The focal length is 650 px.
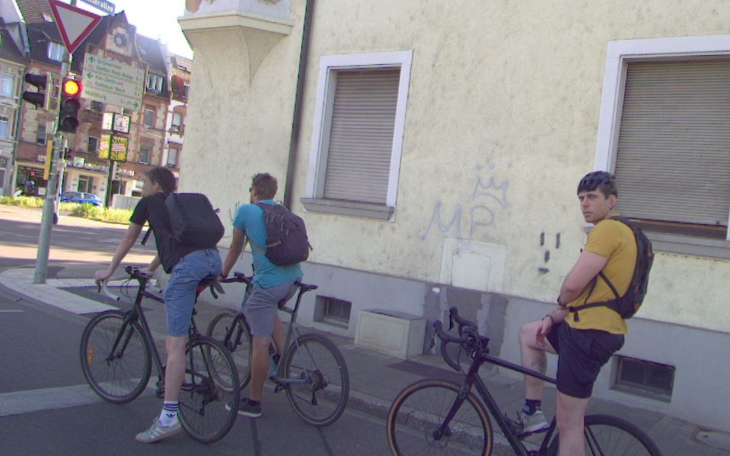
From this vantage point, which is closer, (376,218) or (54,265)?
(376,218)

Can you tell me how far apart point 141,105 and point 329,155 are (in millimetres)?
4248

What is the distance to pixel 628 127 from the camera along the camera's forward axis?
662 centimetres

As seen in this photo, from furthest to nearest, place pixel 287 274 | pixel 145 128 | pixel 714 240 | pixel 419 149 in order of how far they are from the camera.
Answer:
1. pixel 145 128
2. pixel 419 149
3. pixel 714 240
4. pixel 287 274

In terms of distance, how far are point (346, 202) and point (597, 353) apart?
5699 mm

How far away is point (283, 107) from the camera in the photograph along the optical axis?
372 inches

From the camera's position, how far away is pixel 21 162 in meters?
57.5

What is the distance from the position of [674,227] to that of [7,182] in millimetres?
61225

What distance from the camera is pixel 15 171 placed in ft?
191

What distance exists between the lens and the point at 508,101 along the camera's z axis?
7280 mm

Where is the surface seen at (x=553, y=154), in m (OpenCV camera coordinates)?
(2.08, -0.77, 6.93)

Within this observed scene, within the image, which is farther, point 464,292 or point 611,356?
point 464,292

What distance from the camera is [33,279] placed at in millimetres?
11156

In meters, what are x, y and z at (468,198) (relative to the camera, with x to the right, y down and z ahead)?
(1.23, -0.34, 7.53)

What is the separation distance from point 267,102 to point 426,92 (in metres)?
2.76

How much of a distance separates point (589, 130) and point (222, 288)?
4.17 meters

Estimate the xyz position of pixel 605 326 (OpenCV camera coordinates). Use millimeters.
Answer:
(1278, 504, 3310)

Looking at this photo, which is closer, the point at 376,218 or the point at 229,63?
the point at 376,218

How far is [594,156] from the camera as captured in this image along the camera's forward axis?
6641mm

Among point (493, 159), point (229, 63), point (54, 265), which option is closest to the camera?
point (493, 159)

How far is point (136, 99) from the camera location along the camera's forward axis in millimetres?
11584

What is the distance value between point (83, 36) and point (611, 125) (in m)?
8.38

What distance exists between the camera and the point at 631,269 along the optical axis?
10.8 ft
